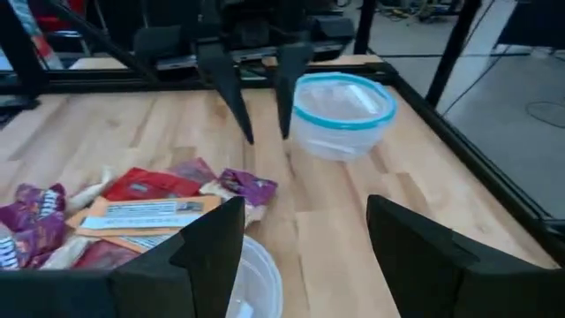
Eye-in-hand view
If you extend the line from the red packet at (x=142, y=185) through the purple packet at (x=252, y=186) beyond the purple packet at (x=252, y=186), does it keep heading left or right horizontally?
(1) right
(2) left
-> (1) right
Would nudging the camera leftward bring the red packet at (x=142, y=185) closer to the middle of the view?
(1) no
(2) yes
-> (2) yes
